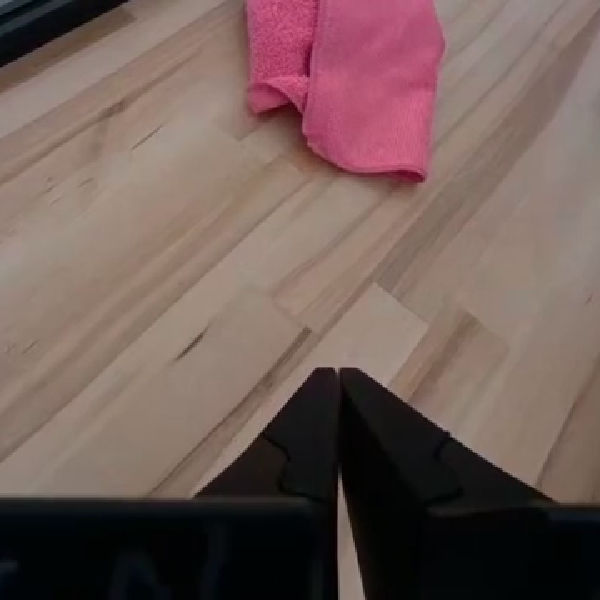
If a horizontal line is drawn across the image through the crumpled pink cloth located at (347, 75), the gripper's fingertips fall below it.
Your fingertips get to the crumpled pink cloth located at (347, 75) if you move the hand 0.025 m to the right, 0.076 m up and 0.285 m forward.
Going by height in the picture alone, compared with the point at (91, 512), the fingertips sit higher.
